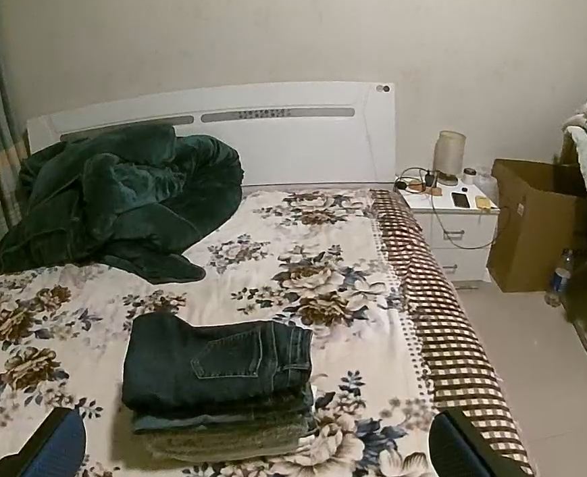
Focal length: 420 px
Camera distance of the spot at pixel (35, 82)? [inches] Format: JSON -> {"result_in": 63.9}
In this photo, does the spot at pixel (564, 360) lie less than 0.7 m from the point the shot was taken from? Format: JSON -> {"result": false}
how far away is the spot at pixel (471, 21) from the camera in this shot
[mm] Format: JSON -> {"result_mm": 1601}
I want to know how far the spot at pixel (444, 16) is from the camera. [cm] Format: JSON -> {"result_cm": 159.8}
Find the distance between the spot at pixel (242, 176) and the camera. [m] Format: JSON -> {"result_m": 1.793}
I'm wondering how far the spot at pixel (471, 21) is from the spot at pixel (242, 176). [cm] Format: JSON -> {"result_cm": 131.0}
